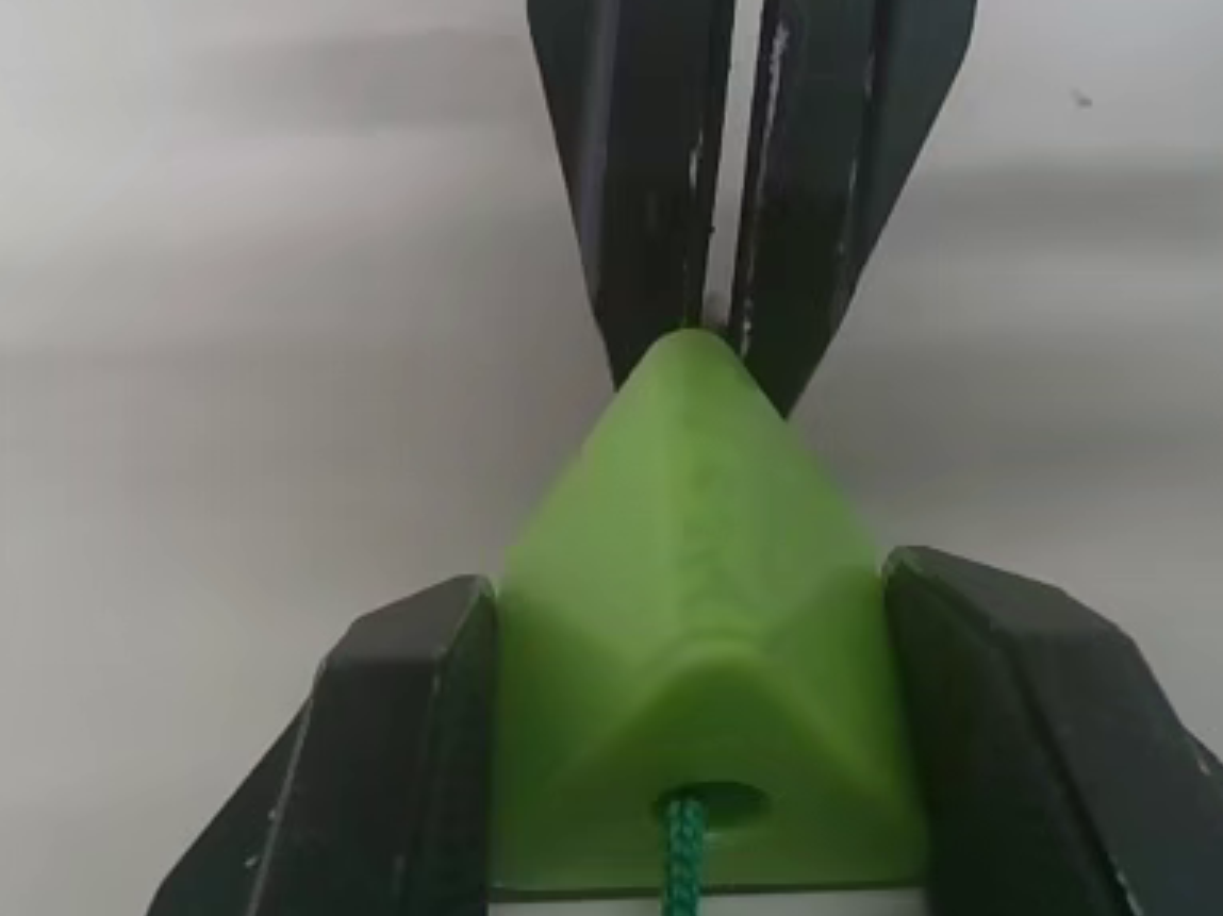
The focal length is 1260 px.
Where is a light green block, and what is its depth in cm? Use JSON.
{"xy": [697, 617], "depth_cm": 7.8}
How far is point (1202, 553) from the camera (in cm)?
10.8
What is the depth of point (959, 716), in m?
0.078
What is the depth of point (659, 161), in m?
0.098
